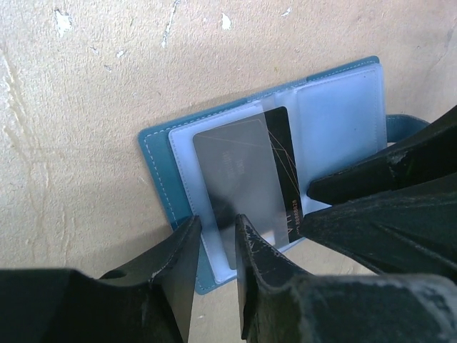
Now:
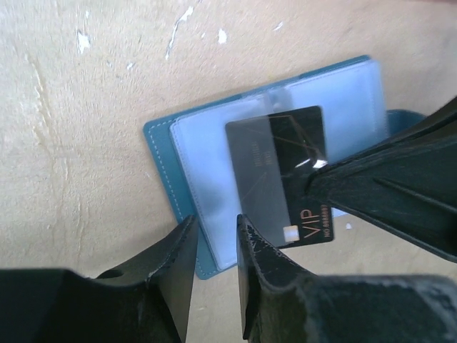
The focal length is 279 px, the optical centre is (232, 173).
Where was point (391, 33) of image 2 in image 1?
[399, 23]
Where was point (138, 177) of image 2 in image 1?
[132, 182]
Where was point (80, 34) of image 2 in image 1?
[58, 13]
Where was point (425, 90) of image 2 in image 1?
[426, 85]
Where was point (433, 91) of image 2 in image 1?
[434, 85]
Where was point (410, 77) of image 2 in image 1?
[413, 71]
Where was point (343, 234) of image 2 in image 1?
hidden
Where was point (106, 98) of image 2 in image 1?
[93, 92]
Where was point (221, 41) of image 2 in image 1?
[224, 27]
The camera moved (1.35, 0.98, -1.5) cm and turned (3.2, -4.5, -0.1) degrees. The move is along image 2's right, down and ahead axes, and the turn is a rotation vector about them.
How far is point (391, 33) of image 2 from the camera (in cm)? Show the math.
Same point in image 1: (399, 23)
Lens distortion: small
Without the rotation = (399, 23) rotated by (-3.2, 4.5, 0.1) degrees = (425, 36)
Parallax in x = 425 - 391 = 34 px
Pixels from centre = 425 - 232 = 193 px
Depth = (focal length × move right - pixels from centre × move ahead) / parallax = (279 × 1.35 - 193 × (-1.5)) / 34 = (376.65 - (-289.5)) / 34 = 666.15 / 34 = 19.6 cm
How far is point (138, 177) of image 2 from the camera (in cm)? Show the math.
Same point in image 1: (132, 182)
Lens distortion: small
Without the rotation = (132, 182) rotated by (-3.2, 4.5, 0.1) degrees = (156, 197)
Parallax in y = 197 - 177 = 20 px
Pixels from centre = 197 - 173 = 24 px
Depth = (focal length × move down - pixels from centre × move ahead) / parallax = (279 × 0.98 - 24 × (-1.5)) / 20 = (273.42 - (-36)) / 20 = 309.42 / 20 = 15.5 cm
